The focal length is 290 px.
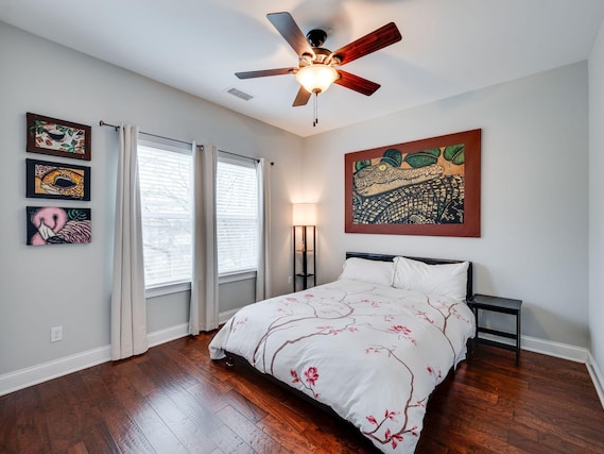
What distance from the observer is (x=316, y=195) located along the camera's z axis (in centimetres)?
456

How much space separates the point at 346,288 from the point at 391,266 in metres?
0.71

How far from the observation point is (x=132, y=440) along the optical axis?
1.68 m

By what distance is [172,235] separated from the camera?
123 inches

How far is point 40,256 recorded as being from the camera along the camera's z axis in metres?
2.27

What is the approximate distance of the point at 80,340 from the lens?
247 centimetres

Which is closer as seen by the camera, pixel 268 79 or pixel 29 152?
pixel 29 152

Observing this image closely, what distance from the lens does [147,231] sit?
292 cm

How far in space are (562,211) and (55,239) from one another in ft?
14.5

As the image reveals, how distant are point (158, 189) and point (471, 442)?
3.25m

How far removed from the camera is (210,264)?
331 centimetres

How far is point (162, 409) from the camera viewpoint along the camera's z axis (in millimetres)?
1953

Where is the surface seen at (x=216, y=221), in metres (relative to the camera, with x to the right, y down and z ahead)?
(-1.01, -0.06, 3.37)

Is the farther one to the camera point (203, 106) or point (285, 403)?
point (203, 106)

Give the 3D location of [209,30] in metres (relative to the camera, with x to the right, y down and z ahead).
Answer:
(-0.70, -1.48, 2.17)

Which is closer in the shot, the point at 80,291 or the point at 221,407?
the point at 221,407

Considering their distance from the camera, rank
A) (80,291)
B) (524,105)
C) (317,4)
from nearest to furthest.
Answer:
1. (317,4)
2. (80,291)
3. (524,105)

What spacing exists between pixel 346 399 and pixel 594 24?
312 centimetres

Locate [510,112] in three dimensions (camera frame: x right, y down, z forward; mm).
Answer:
(2114, -1166, 2990)

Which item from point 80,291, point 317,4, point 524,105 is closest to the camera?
point 317,4

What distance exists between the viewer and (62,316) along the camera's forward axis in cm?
237

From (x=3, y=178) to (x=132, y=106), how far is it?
1.20 m

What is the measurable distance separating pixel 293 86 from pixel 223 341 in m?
2.61
